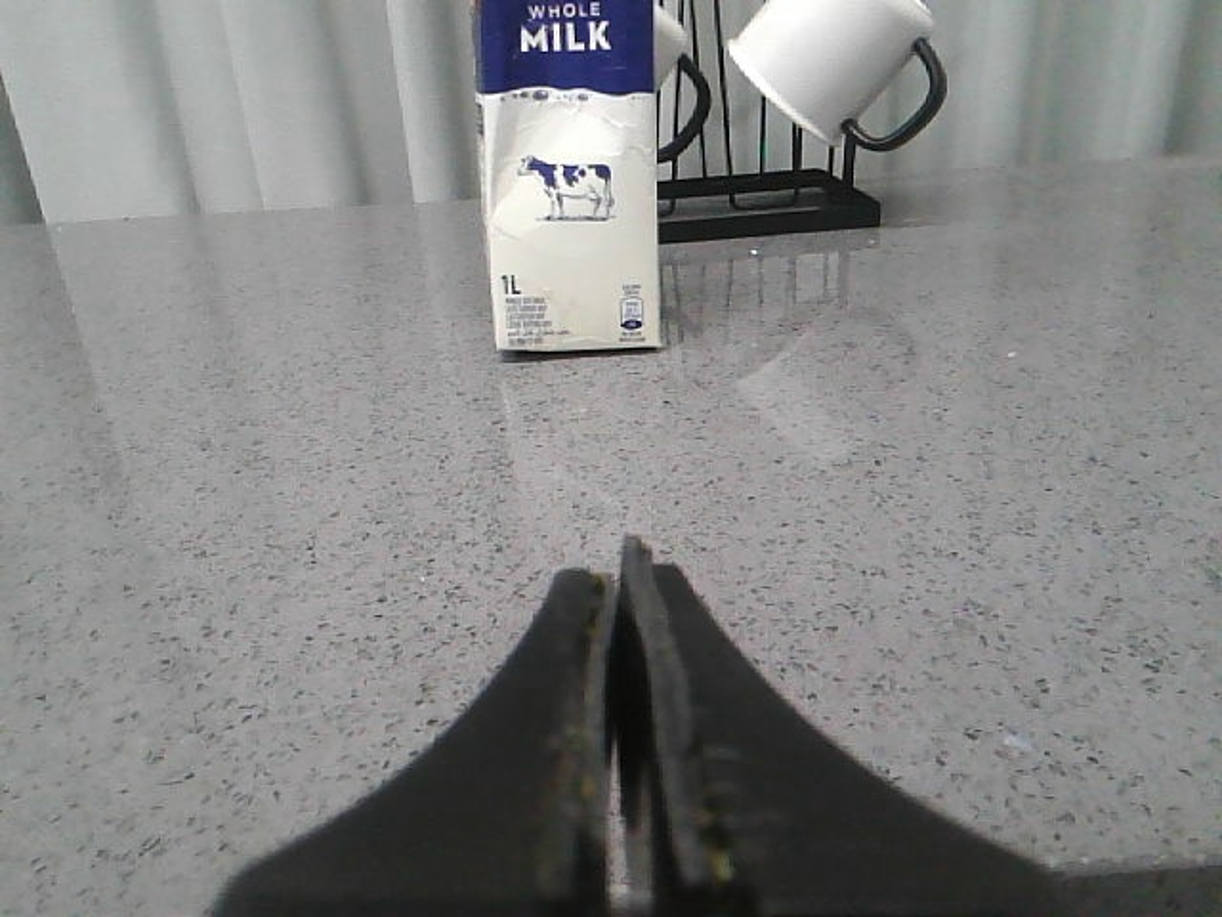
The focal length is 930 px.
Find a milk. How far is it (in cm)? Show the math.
Position in the image: (562, 67)
Endpoints: (481, 177), (655, 171)
Size in the image = √((655 − 481)² + (177 − 171)²) = 174 px
True size ≈ 7.2 cm
Distance = focal length × true size / size in the image = 930 × 7.2 / 174 = 38.5 cm
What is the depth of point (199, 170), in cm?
76.1
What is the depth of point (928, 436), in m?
0.333
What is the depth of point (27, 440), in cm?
37.9
